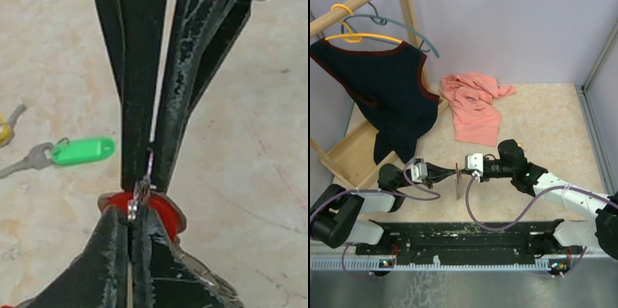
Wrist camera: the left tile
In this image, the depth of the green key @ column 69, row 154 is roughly forty-four centimetres.
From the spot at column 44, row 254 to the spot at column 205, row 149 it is thirteen centimetres.
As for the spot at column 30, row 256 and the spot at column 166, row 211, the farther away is the spot at column 30, row 256.
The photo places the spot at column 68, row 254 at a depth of thirty-seven centimetres.
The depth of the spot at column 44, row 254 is thirty-seven centimetres.
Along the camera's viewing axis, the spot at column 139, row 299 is nine centimetres out.
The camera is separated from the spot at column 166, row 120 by fifteen centimetres.
